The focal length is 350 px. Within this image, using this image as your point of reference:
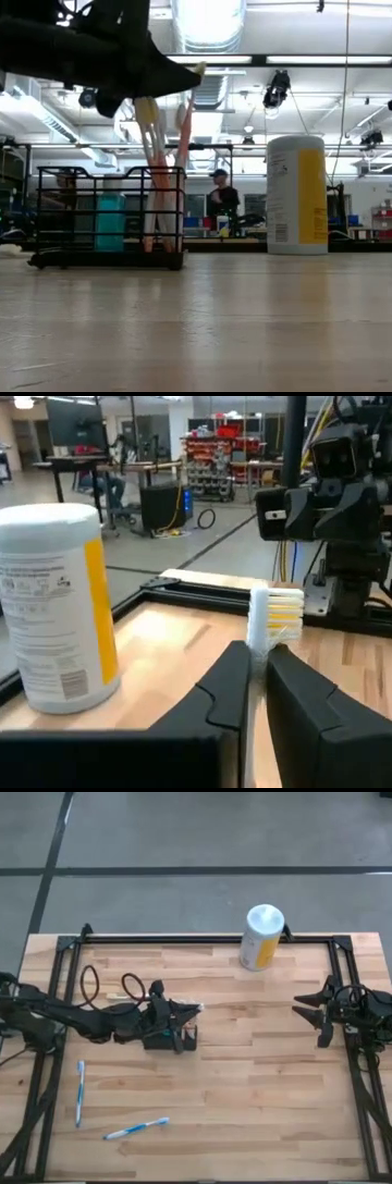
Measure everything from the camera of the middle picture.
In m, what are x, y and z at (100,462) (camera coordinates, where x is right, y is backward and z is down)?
(-1.040, -3.966, -1.420)

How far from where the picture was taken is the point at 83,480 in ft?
14.555

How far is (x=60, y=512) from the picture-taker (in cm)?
35.2

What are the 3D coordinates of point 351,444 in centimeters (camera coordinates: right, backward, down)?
(15.8, -34.7, -15.0)

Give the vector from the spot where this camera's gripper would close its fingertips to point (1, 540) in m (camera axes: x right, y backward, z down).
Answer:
(-0.193, -0.222, -0.067)

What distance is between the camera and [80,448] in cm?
386.3

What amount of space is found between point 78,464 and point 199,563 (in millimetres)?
1712

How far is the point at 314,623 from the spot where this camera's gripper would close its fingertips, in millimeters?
479

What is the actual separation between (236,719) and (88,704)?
37.5 centimetres

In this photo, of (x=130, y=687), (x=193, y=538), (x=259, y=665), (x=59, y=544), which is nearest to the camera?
(x=259, y=665)

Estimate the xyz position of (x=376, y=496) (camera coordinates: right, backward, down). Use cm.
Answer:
(17.6, -33.0, -9.3)

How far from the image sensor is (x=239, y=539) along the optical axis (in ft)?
13.404

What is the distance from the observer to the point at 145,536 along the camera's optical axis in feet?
14.156

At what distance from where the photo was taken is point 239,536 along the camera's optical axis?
4181 mm

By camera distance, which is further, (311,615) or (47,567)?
(311,615)

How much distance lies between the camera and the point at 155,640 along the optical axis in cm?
53.9

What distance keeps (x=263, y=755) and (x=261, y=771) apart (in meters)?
0.019

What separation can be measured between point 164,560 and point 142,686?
10.115ft

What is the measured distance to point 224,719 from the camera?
0.061m

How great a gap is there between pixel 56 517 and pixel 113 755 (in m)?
0.331

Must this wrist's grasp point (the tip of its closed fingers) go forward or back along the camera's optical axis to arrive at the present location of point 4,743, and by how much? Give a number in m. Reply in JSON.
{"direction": "back", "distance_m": 0.072}

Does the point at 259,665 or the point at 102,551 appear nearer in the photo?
the point at 259,665

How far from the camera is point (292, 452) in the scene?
2.728ft

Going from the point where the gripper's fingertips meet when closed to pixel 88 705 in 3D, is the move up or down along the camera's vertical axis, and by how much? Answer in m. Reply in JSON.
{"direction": "down", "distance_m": 0.107}

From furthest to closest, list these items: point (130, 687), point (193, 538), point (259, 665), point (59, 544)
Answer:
1. point (193, 538)
2. point (130, 687)
3. point (59, 544)
4. point (259, 665)
